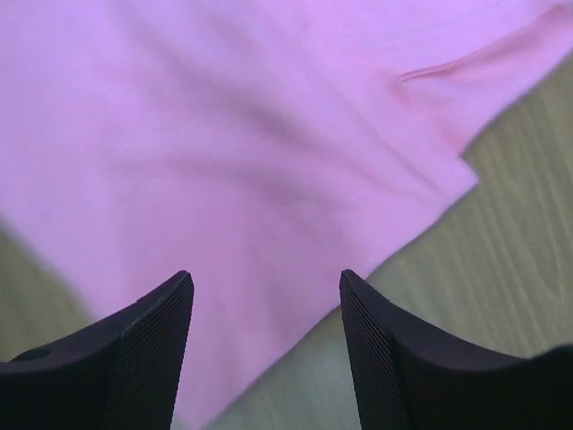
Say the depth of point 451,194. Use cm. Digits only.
23.6
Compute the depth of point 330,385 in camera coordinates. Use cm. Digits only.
22.3
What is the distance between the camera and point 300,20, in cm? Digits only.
23.6
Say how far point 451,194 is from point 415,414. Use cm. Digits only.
18.9
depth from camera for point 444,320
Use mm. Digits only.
230
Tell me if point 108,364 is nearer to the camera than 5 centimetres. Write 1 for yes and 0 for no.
0
